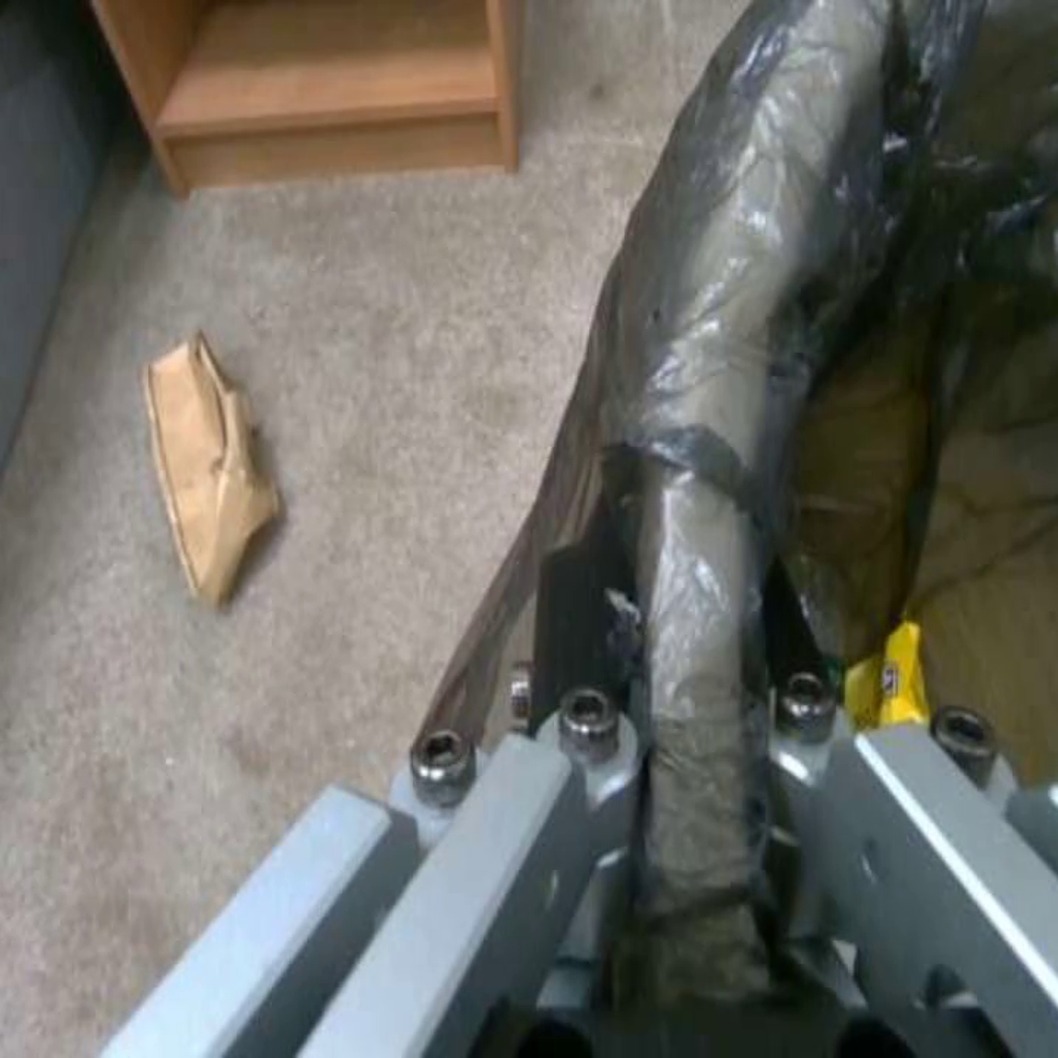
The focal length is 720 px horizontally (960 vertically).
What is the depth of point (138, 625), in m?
0.575
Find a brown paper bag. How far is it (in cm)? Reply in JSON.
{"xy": [218, 497], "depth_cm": 57.0}
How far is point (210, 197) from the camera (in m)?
0.815
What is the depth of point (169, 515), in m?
0.579
